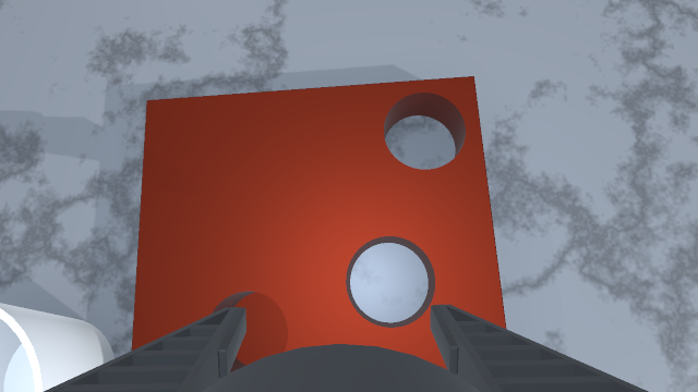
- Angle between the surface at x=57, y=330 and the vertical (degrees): 10
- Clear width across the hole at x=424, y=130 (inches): 1.7
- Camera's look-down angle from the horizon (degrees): 78
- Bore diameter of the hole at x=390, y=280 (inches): 1.7
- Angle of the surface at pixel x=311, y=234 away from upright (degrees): 90
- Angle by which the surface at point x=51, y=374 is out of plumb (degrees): 10
